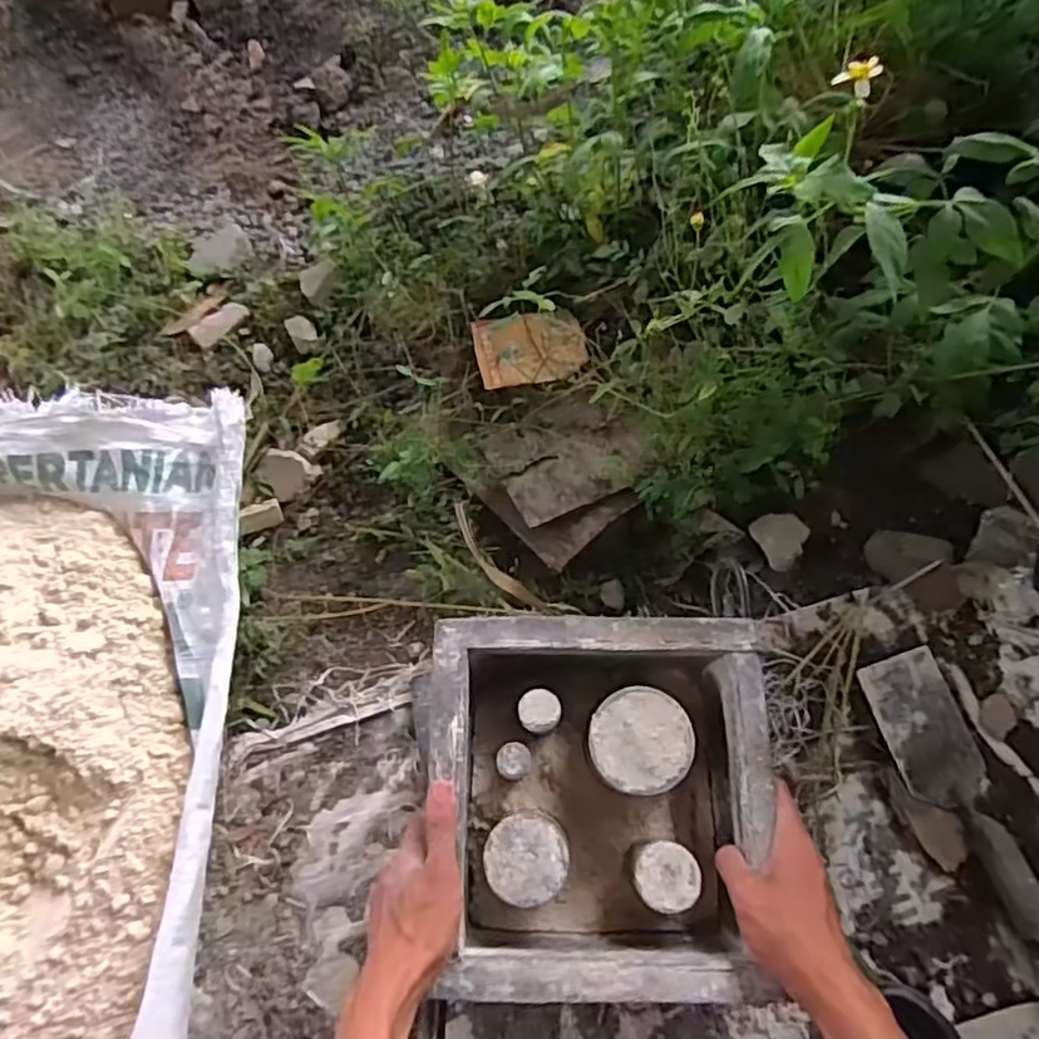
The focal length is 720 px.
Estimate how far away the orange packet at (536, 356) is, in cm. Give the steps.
Edges: (474, 355), (586, 340)
Real span ≈ 11.6 cm
Apparent span = √((586 - 474)² + (355 - 340)²) = 113 px
Distance from the camera = focal length × real span / apparent span = 720 × 11.6 / 113 = 73.9 cm
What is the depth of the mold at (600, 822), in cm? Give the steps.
Edges: (602, 618), (602, 1004)
Real span ≈ 29.1 cm
Apparent span = 1004 - 618 = 386 px
Distance from the camera = focal length × real span / apparent span = 720 × 29.1 / 386 = 54.3 cm
